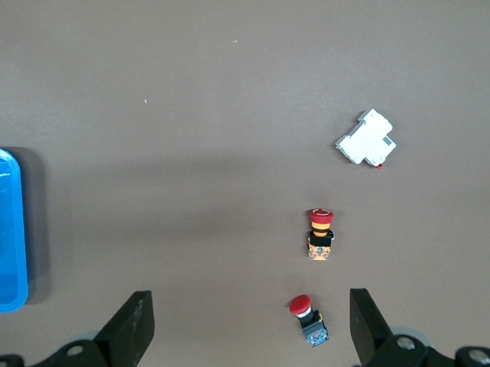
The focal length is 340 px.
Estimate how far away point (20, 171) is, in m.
0.53
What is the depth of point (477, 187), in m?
0.55
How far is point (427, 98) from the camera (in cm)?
52.5
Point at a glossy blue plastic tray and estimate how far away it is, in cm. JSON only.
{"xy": [10, 268], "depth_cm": 55.1}
